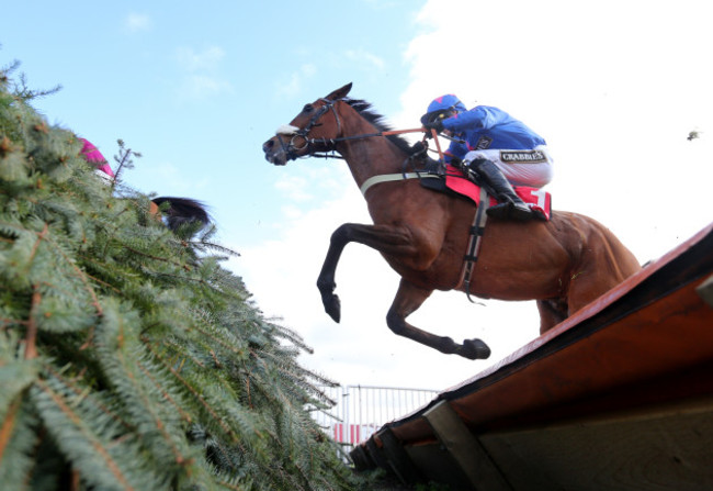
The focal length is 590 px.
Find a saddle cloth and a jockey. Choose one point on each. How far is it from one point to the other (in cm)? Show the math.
Saddle cloth: at (474, 191), depth ≈ 323.5 cm
Jockey: at (493, 151), depth ≈ 350.3 cm
Offset in the image plane ≈ 31.5 cm
Depth offset = 350.3 - 323.5 = 26.8 cm
Total distance = √(offset in the image plane² + depth offset²) = √(31.5² + 26.8²) = 41.4 cm
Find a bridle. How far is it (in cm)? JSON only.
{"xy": [324, 143], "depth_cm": 366.0}
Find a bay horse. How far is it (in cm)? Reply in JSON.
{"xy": [443, 232], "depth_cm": 319.1}
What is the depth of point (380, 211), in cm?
328.9
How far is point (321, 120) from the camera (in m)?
3.722
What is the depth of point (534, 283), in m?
3.272
